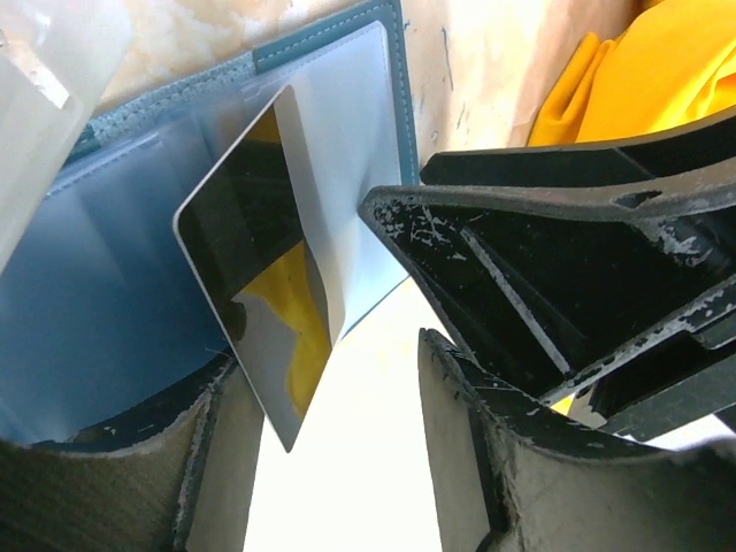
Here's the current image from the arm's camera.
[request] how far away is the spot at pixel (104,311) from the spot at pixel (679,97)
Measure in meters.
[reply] 0.241 meters
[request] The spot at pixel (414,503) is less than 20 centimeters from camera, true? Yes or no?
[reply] no
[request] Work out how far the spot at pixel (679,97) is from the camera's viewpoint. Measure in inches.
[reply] 8.7 inches
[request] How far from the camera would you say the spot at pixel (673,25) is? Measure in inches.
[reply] 9.4 inches
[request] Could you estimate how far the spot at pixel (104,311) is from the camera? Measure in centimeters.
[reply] 10.7 centimeters
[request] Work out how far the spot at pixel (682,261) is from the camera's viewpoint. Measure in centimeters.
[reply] 10.9 centimeters
